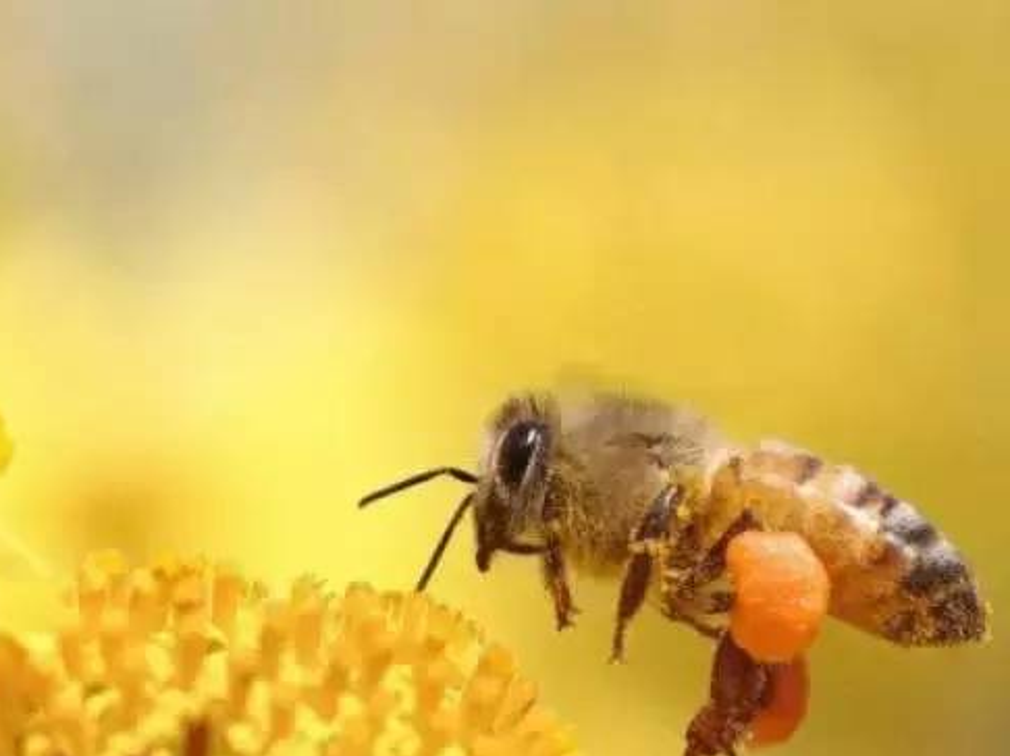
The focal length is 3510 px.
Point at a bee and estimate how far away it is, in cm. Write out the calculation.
Location: (684, 530)
Edge pixels: (373, 493), (984, 611)
Size in pixels = sqrt((984 - 373)**2 + (611 - 493)**2) = 622 px
Physical size ~ 1.5 cm
Distance = focal length * physical size / size in pixels = 3510 * 1.5 / 622 = 8.5 cm
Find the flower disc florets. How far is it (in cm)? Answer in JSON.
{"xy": [250, 736], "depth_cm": 6.7}
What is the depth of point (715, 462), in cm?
8.6
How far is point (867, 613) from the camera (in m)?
0.09
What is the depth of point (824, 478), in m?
0.08
